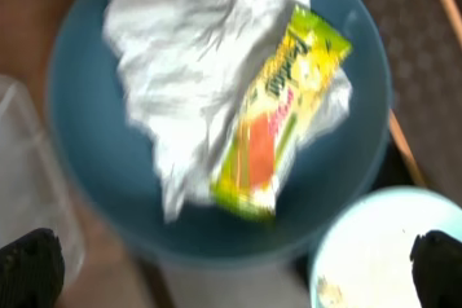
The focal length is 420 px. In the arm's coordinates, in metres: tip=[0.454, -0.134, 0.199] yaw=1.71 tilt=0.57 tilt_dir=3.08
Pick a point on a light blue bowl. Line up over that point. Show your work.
Light blue bowl: pixel (399, 207)
Spot straight below the gripper: (200, 183)
Gap right in the image ~ 0.131 m
Gap up in the image ~ -0.015 m
Image right, in the arm's axes = (cos(yaw), sin(yaw)) = (cos(1.71), sin(1.71)) = (-0.139, 0.990)
Image up, in the arm's axes = (-sin(yaw), cos(yaw)) = (-0.990, -0.139)
Move = gap right * image right + gap up * image up = 0.131 * (-0.139, 0.990) + (-0.015) * (-0.990, -0.139) = (-0.003, 0.132) m
Target = tip + move = (0.454, -0.134) + (-0.003, 0.132) = (0.451, -0.002) m
Length of the move = sqrt((-0.003)**2 + 0.132**2) = 0.132 m
Lined up to begin with (within 0.02 m)? 0.132 >= 0.02, so no
